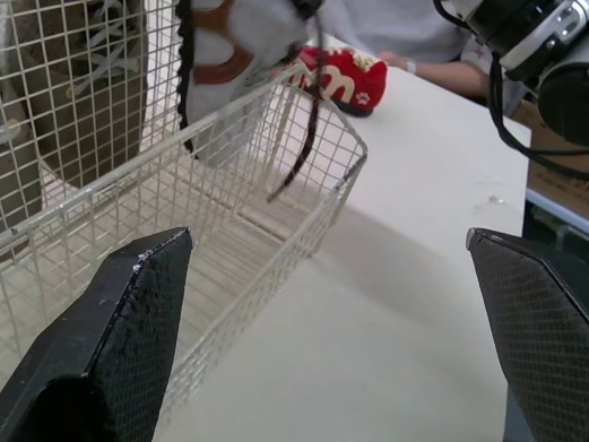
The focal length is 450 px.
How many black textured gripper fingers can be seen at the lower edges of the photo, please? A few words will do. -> Two gripper fingers.
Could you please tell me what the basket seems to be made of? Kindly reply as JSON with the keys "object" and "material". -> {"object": "basket", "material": "metal wire with a whitish coating"}
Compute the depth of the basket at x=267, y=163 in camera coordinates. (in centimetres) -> 37.6 centimeters
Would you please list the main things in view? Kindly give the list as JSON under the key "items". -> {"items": ["white wire basket", "grey-brown shoe with laces", "grey item with a brown patch and dark edging", "red item with white lettering and a paw print", "white tabletop", "two black textured gripper fingers", "part of another robot arm with a black cable", "part of a person"]}
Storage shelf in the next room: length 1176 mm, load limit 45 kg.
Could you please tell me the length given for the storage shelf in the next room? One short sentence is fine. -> The storage shelf's length is given as 1176 mm.
